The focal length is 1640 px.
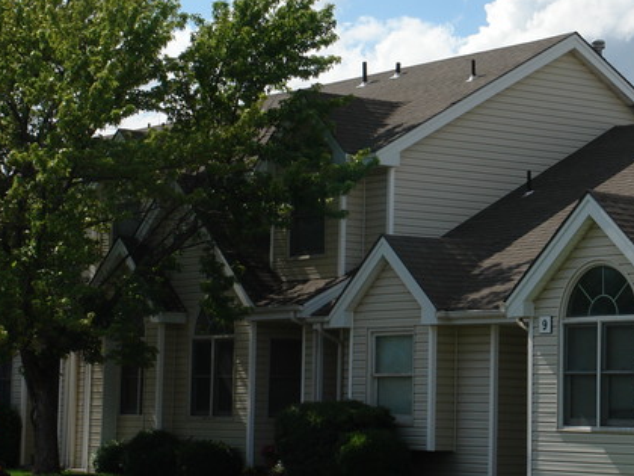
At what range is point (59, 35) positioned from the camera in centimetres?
2754

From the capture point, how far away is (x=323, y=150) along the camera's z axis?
2878 cm

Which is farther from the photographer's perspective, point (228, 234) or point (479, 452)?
point (228, 234)

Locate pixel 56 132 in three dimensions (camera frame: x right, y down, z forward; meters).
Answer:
(-4.26, -1.74, 27.22)

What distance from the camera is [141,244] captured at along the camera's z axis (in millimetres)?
30890

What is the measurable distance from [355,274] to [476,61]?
280 inches

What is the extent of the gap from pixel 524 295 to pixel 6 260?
29.5 ft

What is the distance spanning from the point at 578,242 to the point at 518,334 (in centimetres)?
280

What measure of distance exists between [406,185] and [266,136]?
4.01 meters

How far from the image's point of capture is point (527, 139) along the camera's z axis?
3049 cm

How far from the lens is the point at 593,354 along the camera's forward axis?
2246 cm

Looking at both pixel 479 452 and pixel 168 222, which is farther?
pixel 168 222

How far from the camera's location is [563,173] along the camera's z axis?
2992 cm

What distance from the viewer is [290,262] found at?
1192 inches

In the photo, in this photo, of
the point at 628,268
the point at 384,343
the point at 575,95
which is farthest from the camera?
the point at 575,95

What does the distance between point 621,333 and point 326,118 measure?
30.0 feet

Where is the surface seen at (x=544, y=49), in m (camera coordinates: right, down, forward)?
(4.23, -3.51, 30.38)

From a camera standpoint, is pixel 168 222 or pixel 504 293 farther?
pixel 168 222

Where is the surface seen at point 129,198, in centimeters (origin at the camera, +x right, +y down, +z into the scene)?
(-327, -69, 2890)

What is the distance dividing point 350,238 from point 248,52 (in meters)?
3.70

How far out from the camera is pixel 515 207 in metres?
29.0

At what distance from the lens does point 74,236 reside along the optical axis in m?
26.2

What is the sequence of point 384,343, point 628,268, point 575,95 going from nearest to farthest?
point 628,268
point 384,343
point 575,95
